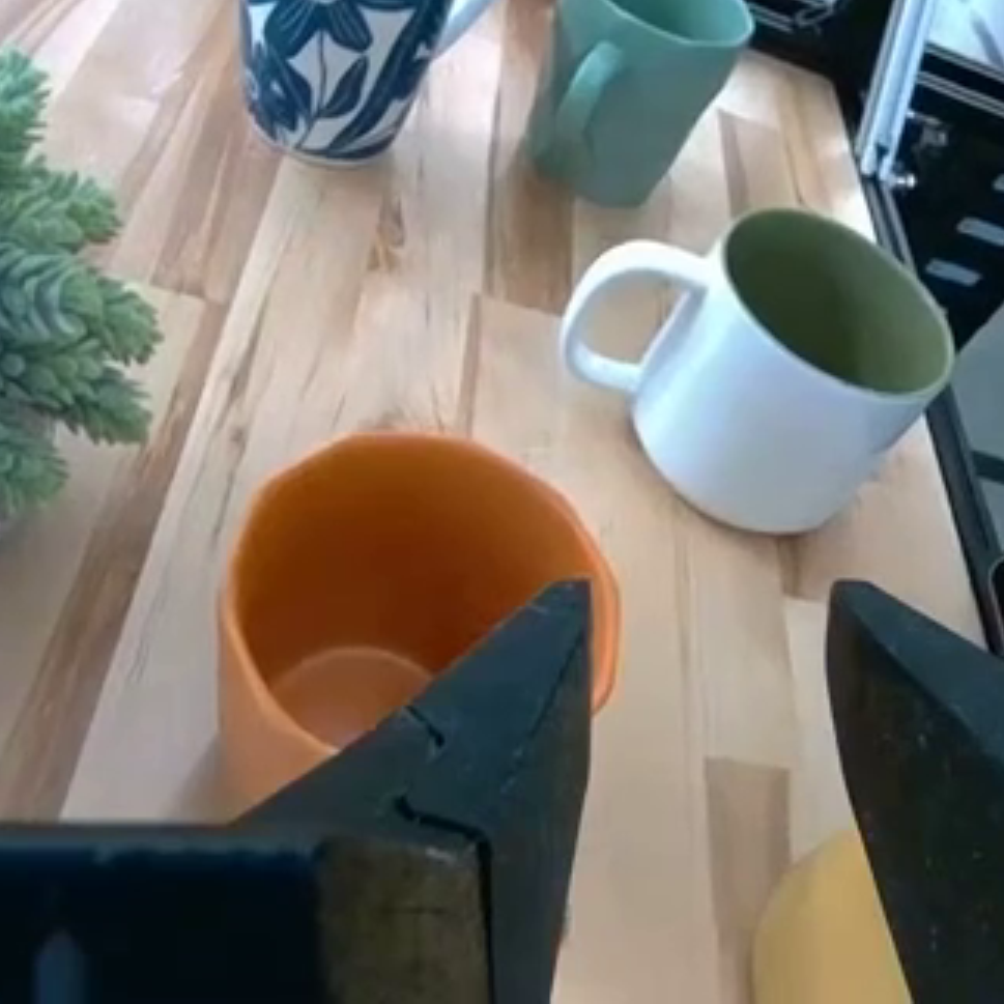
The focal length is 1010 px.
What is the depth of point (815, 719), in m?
0.36
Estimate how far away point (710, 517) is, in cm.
39.8
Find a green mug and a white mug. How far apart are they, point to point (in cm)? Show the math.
Green mug: at (629, 122), depth ≈ 46.1 cm
White mug: at (787, 377), depth ≈ 33.9 cm
Difference across the image ≈ 13.7 cm
Depth difference = 46.1 − 33.9 = 12.2 cm
Total distance = √(difference across the image² + depth difference²) = √(13.7² + 12.2²) = 18.3 cm
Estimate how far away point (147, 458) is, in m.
0.32
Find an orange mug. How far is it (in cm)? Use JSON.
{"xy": [408, 536], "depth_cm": 26.6}
